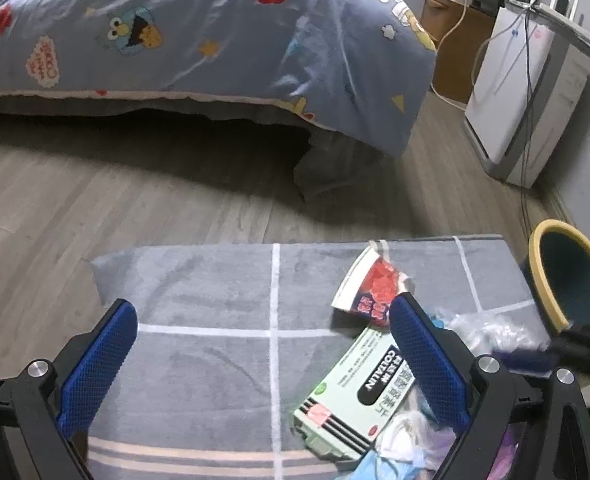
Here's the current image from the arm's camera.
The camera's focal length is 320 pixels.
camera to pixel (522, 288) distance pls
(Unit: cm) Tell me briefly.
About 35.6cm from the camera.
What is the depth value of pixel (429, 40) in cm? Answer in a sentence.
It's 49.0cm away.
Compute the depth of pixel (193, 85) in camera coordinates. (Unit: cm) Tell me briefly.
59.2cm, roughly.
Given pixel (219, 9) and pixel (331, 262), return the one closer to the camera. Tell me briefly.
Pixel (331, 262).
